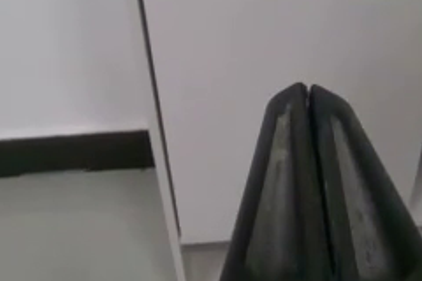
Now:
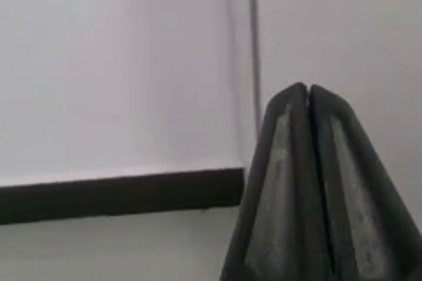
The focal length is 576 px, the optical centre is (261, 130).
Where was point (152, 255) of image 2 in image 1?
[83, 216]
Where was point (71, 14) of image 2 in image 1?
out of view
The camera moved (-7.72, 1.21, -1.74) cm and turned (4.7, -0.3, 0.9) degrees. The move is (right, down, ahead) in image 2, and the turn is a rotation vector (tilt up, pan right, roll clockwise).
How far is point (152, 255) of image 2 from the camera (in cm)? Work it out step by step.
In image 1: (83, 216)
Lens distortion: small
Corrected for the turn = (83, 216) rotated by (-4.7, 0.3, -0.9) degrees = (85, 268)
Disparity in x = 85 - 152 = -67 px
Pixels from centre = 85 - 261 = -176 px
Depth = (focal length · move right - pixels from centre · move ahead) / disparity = (576 · (-7.72) - (-176) · (-1.74)) / (-67) = (-4446.72 - 306.24) / (-67) = -4752.96 / (-67) = 70.9 cm
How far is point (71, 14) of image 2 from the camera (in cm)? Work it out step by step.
In image 1: out of view, so can't triangulate
Depth ≈ 62.0 cm
